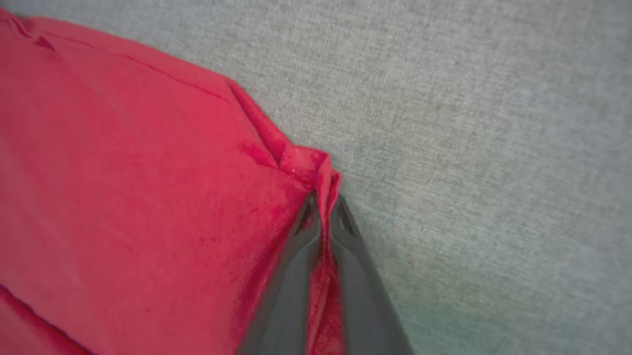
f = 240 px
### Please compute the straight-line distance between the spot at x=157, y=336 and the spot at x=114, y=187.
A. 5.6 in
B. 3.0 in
B

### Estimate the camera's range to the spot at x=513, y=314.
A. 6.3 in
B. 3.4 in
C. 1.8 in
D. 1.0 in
B

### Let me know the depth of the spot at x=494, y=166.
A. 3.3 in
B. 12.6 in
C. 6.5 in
A

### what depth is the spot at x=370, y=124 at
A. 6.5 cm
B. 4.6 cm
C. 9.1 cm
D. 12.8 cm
C

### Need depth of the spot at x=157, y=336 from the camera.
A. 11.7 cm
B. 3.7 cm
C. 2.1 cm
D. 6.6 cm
A

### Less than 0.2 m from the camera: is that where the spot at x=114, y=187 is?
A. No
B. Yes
B

